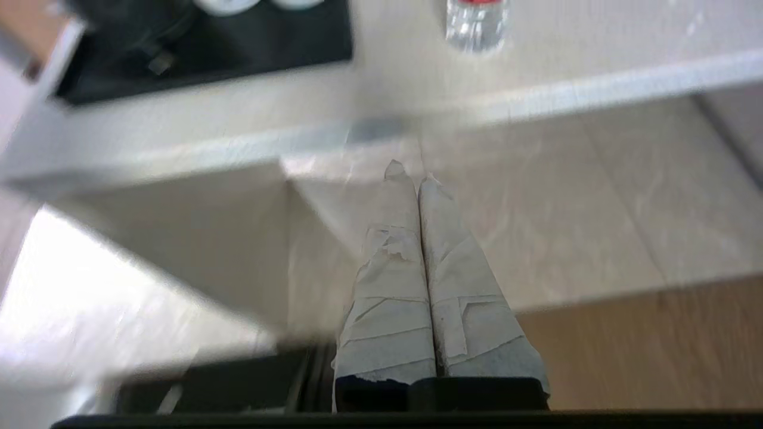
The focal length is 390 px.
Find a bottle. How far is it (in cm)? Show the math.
Location: (476, 27)
Endpoints: (446, 25), (505, 25)
Apparent span = 505 - 446 = 59 px
Real span ~ 6.2 cm
Distance = focal length * real span / apparent span = 390 * 6.2 / 59 = 41.0 cm
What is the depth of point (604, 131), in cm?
128.0
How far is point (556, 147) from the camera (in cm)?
127.3
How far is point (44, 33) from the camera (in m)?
1.605
